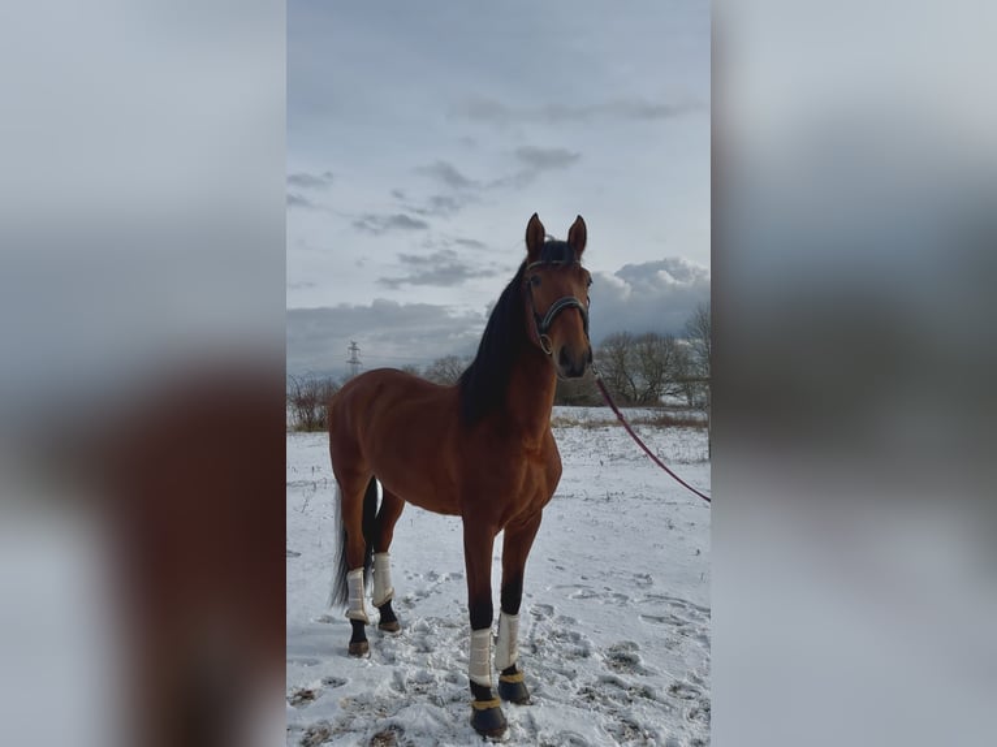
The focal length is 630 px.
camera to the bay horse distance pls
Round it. 9 ft.
